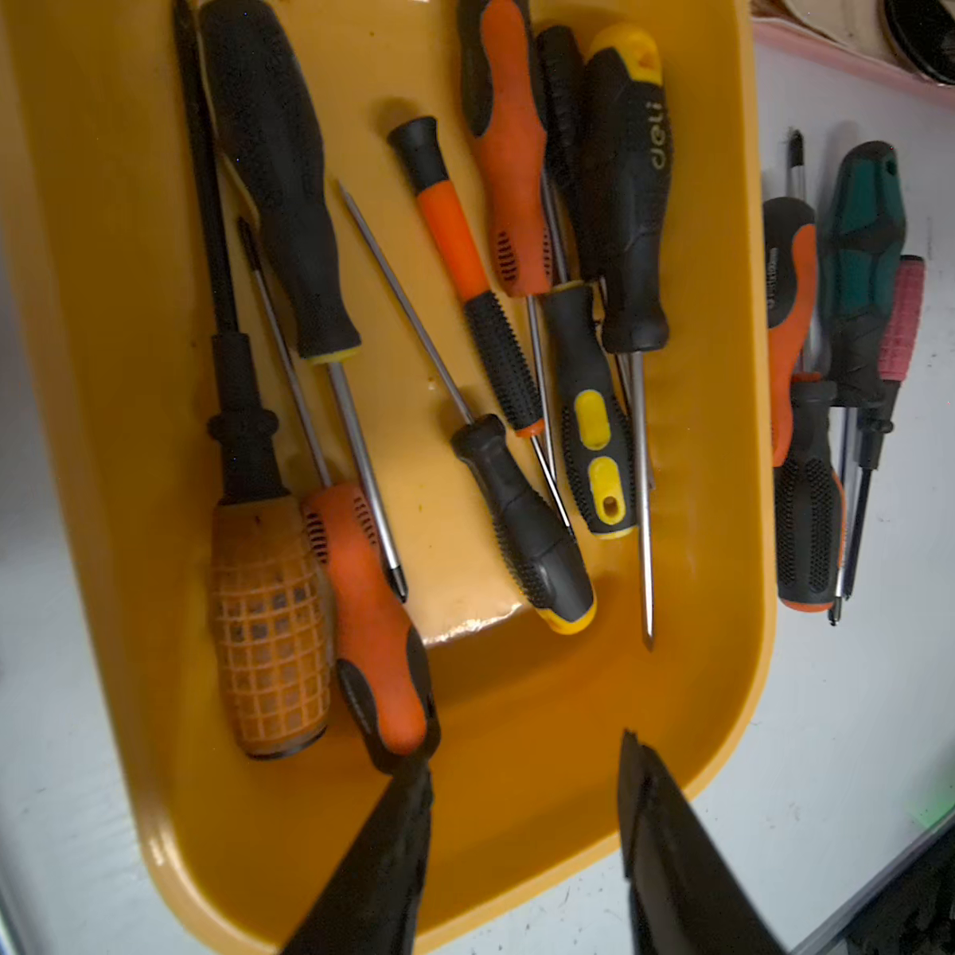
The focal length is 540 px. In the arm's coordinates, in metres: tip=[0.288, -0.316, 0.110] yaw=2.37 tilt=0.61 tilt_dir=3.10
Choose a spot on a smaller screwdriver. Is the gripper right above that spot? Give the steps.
Smaller screwdriver: pixel (415, 137)
Where the gripper would land: (415, 633)
Error right in the image ≈ 0.005 m
Error up in the image ≈ 0.136 m
Image right, in the arm's axes = (cos(yaw), sin(yaw)) = (cos(2.37), sin(2.37)) = (-0.717, 0.697)
Image up, in the arm's axes = (-sin(yaw), cos(yaw)) = (-0.697, -0.717)
Move = error right × image right + error up × image up = 0.005 × (-0.717, 0.697) + 0.136 × (-0.697, -0.717) = (-0.098, -0.094) m
Target = tip + move = (0.288, -0.316) + (-0.098, -0.094) = (0.190, -0.410) m
Length of the move = √((-0.098)² + (-0.094)²) = 0.136 m
Lined up (within 0.02 m)? 0.136 ≥ 0.02, so no
